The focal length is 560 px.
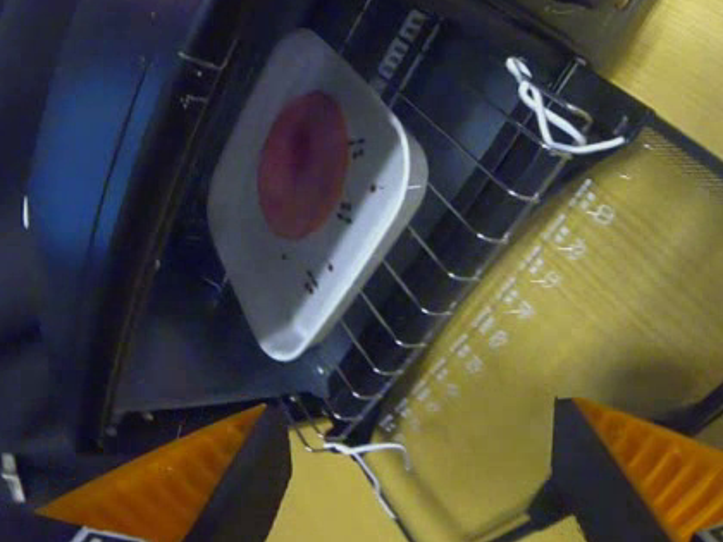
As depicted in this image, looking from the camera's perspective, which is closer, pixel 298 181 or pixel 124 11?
pixel 124 11

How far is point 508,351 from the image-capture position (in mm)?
282

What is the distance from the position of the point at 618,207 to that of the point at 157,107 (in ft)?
0.636

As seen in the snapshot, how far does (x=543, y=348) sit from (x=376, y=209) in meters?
0.116

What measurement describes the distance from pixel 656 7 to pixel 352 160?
16.3cm

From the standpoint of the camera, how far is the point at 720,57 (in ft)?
0.617

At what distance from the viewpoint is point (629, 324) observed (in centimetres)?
23.3

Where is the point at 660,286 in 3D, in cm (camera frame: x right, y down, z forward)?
(12.8, 1.2, 22.0)

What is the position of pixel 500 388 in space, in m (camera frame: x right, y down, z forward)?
(0.071, 0.073, 0.288)

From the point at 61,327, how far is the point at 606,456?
21.1 centimetres

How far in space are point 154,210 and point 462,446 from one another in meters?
0.237

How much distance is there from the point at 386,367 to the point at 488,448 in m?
0.082

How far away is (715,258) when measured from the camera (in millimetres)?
201

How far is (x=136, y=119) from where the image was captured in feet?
0.473

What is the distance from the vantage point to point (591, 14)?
0.181 metres

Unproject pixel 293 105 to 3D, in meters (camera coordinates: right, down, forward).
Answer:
(-0.036, -0.095, 0.274)

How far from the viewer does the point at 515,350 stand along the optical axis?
279 millimetres

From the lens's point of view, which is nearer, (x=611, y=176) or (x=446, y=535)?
(x=611, y=176)

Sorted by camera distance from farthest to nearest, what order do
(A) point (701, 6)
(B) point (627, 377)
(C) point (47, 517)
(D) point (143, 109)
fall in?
(B) point (627, 377) > (A) point (701, 6) > (D) point (143, 109) > (C) point (47, 517)

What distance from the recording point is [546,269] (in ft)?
0.855

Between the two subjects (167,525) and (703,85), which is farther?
(703,85)

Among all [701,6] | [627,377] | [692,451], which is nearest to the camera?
[692,451]

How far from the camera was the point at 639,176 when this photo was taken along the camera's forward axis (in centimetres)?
22.1
